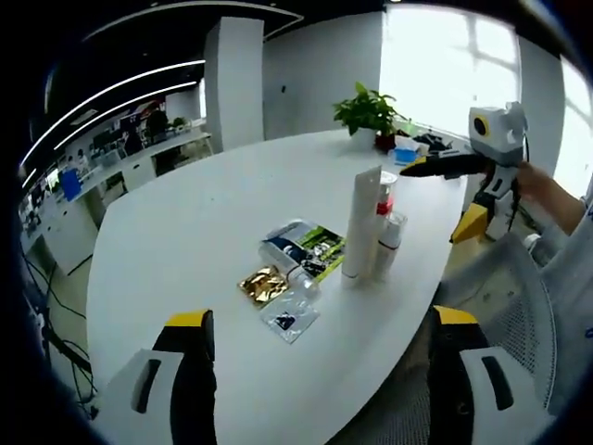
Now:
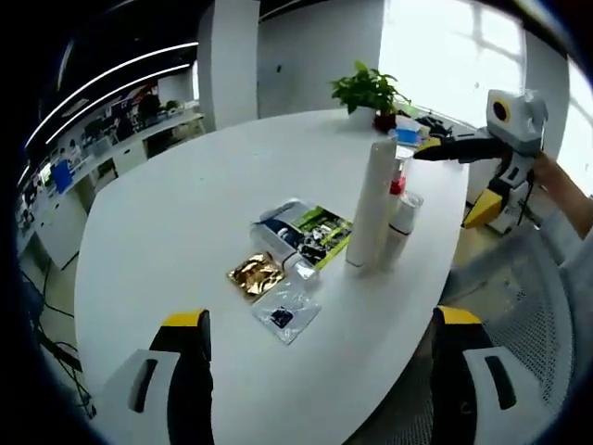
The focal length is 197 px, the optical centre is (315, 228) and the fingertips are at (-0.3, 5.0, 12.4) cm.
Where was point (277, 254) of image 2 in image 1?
[282, 267]
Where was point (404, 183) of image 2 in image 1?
[392, 203]
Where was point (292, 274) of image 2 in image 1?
[295, 284]
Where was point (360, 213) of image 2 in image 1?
[351, 232]
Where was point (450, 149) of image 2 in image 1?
[436, 166]
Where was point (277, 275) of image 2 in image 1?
[282, 286]
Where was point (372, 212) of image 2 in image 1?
[360, 231]
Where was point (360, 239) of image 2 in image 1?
[353, 254]
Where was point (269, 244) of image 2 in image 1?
[275, 259]
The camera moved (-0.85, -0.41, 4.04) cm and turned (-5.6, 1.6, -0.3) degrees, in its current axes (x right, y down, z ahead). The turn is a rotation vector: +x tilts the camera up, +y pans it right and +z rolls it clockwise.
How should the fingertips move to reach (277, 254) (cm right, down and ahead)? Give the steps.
Match in image 1: (282, 267)
Lens distortion: small
Without the rotation = (282, 267) rotated by (5.6, -1.6, 0.3) degrees = (277, 247)
Parallax in y = 247 − 254 = -7 px, too small to triangulate
Depth ≈ 25.9 cm
Right of the camera = (x − centre x) × depth / focal length = (277 − 315) × 25.9 / 197 = -5.0 cm
Down from the camera = (y − centre y) × depth / focal length = (254 − 228) × 25.9 / 197 = 3.4 cm
From the fingertips = (right, down, depth) − fingertips = (-5.0, 3.4, 25.9) − (-0.3, 5.0, 12.4) = (-4.7, -1.6, 13.5) cm
Between the fingers? no
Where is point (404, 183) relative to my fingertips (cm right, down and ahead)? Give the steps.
Match in image 1: (392, 203)
Lens distortion: too large to triangulate
Depth ≈ 21.5 cm
Right of the camera ≈ 10.7 cm
Down from the camera ≈ -5.4 cm
From the fingertips = (right, down, depth) − fingertips = (10.7, -5.4, 21.5) − (-0.3, 5.0, 12.4) = (11.0, -10.4, 9.1) cm
Between the fingers? no
